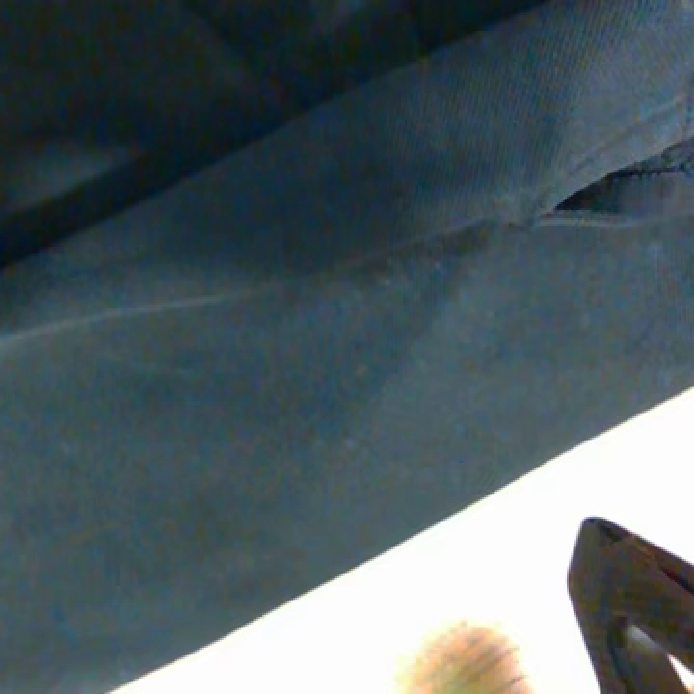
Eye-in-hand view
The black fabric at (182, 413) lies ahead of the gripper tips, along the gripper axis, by 2.9 in.
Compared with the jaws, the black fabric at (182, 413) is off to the left.
